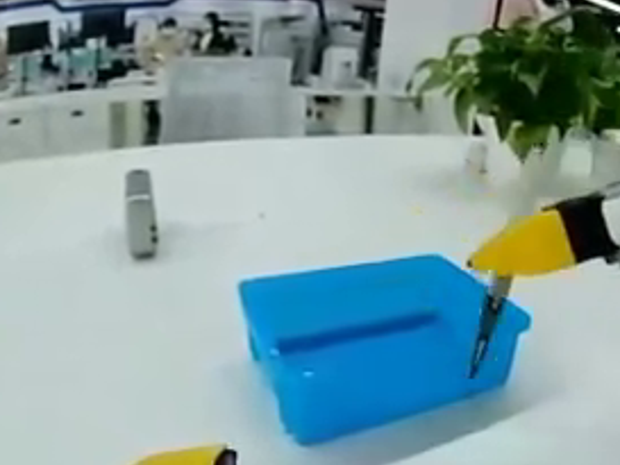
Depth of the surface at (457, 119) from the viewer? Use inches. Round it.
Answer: 32
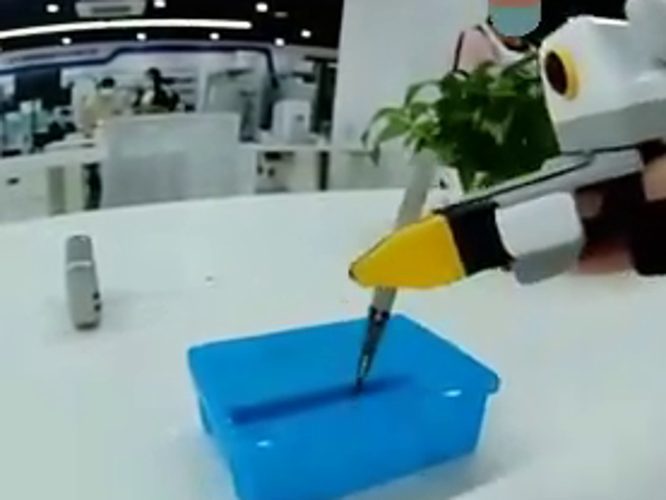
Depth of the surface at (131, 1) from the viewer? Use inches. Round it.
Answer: 174
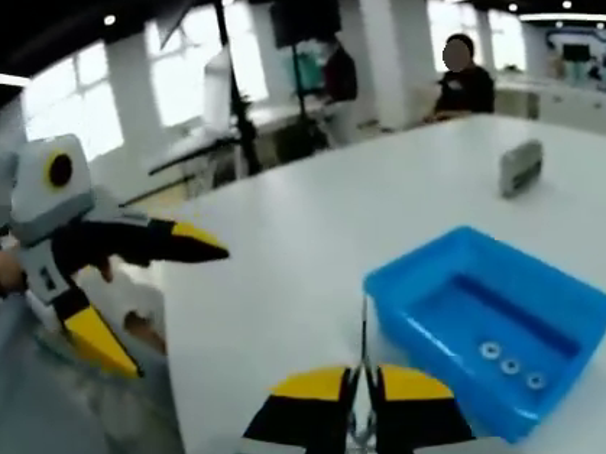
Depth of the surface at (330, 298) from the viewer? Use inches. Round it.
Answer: 12
